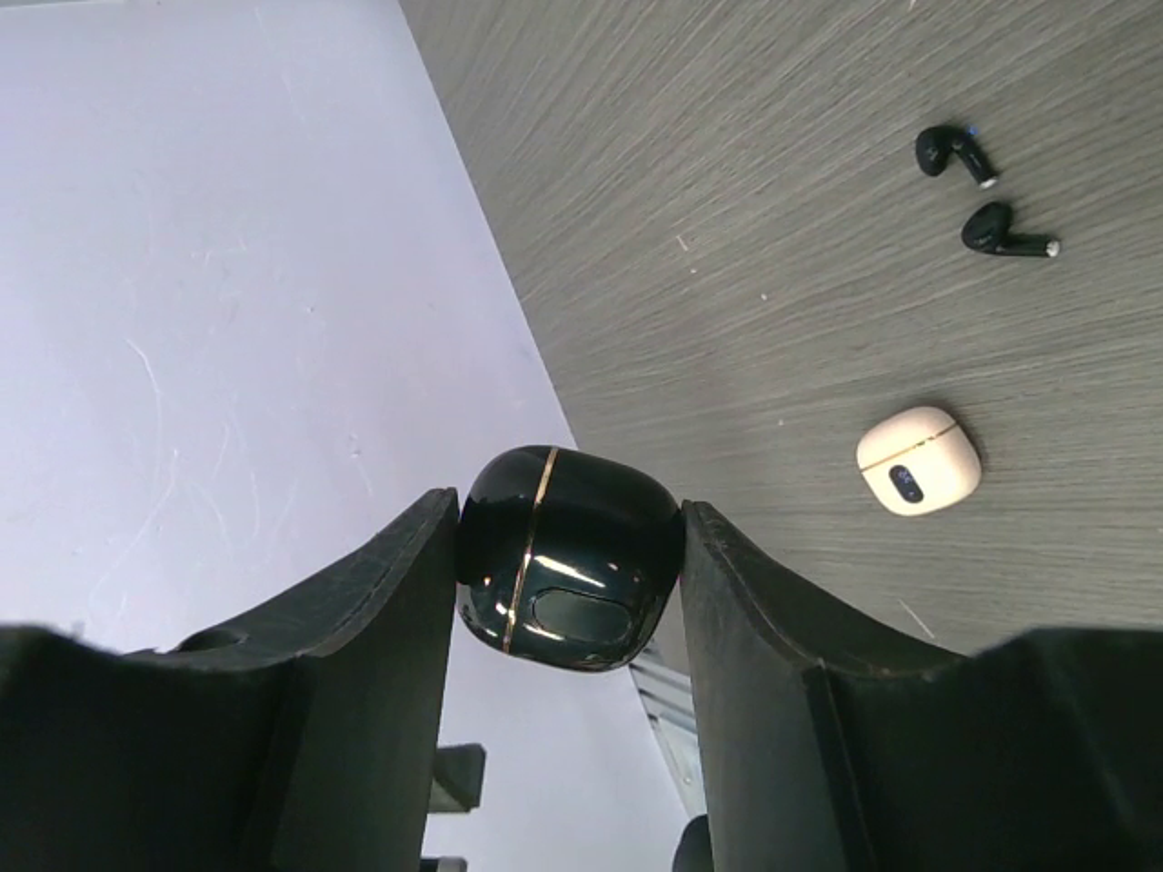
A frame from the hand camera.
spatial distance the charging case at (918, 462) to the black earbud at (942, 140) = 128 mm.
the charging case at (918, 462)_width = 49 mm.
